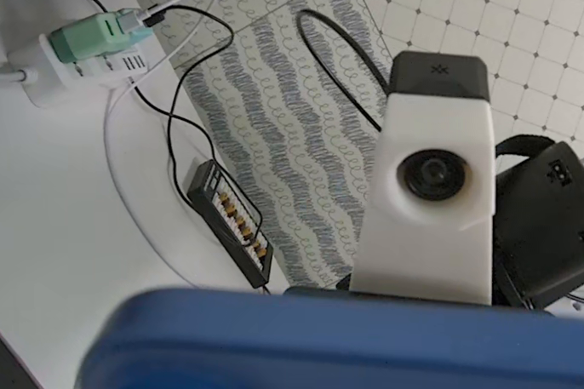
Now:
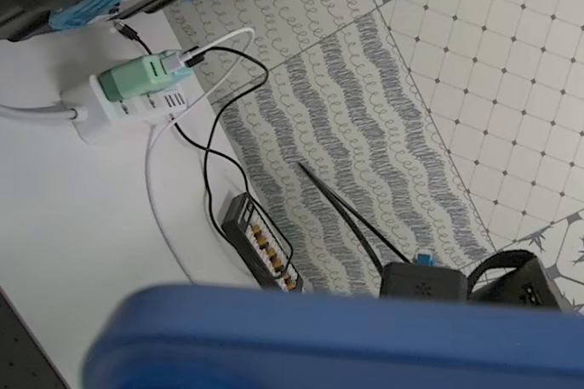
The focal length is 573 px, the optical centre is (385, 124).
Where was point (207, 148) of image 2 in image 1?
[170, 113]
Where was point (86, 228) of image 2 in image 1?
[39, 196]
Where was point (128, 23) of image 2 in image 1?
out of view
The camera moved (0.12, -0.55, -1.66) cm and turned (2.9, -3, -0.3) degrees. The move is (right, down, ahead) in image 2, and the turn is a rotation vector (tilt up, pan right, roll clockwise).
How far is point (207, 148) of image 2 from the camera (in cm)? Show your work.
Same point in image 1: (170, 113)
Lens distortion: small
With the camera's turn undone = (170, 113) rotated by (-2.9, 3, 0.3) degrees = (204, 141)
Shift in y = 141 - 148 = -7 px, too small to triangulate
Estimated depth ≈ 66.0 cm
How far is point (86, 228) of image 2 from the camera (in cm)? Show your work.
Same point in image 1: (39, 196)
Lens distortion: small, but non-square pixels can throw off triangulation
Estimated depth ≈ 43.9 cm
